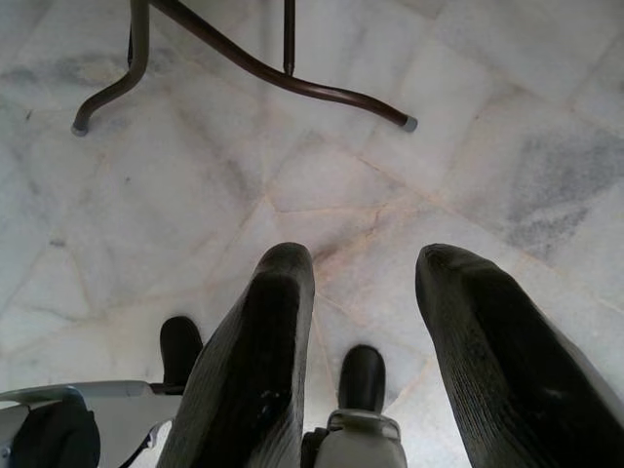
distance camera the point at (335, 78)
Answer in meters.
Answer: The depth is 0.728 meters.
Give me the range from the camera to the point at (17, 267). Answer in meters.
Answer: Roughly 0.752 meters from the viewpoint.
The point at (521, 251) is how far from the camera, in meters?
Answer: 0.642 meters.
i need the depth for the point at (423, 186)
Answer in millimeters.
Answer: Looks like 677 millimeters.
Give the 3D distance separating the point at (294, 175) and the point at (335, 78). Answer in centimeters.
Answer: Straight line: 19.9 centimeters.
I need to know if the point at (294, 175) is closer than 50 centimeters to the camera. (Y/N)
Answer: N.
